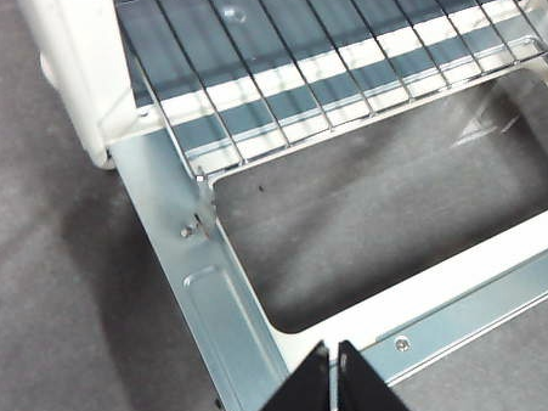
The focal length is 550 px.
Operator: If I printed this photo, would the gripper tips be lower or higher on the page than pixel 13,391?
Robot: higher
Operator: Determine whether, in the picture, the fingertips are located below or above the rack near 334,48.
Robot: below
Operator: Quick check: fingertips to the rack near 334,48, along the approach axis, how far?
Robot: 20.9 cm
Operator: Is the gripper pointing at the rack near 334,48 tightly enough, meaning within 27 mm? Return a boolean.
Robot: false
